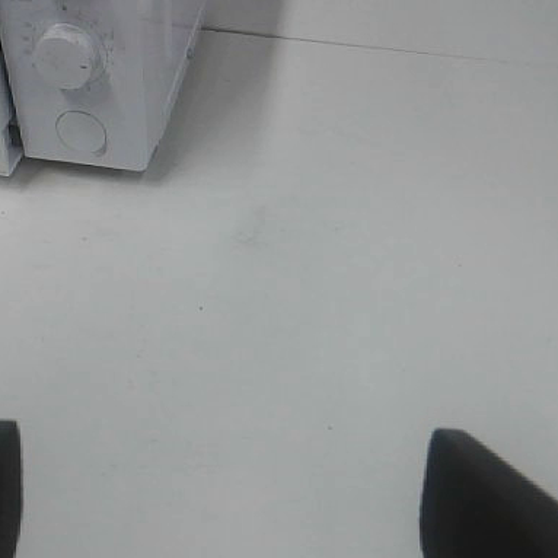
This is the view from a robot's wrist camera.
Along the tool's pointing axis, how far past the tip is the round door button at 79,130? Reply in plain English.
418mm forward.
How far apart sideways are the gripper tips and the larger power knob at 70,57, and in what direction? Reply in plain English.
Maybe 91mm left.
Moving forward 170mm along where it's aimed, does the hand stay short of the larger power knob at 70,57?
yep
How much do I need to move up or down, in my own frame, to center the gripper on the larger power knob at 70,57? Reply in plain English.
A correction of 44mm up.
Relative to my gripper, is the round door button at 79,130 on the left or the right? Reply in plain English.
Left, as far as I can tell.
